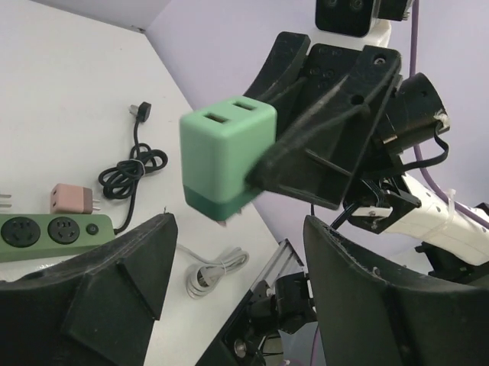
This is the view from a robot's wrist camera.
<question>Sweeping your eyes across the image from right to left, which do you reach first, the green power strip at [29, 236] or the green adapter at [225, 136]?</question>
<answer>The green adapter</answer>
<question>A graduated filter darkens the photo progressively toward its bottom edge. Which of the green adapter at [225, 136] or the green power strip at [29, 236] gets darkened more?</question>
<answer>The green power strip</answer>
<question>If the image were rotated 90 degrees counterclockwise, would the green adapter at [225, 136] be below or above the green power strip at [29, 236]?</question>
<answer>Above</answer>
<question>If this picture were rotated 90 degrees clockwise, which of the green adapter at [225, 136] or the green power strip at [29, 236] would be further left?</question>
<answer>The green power strip</answer>
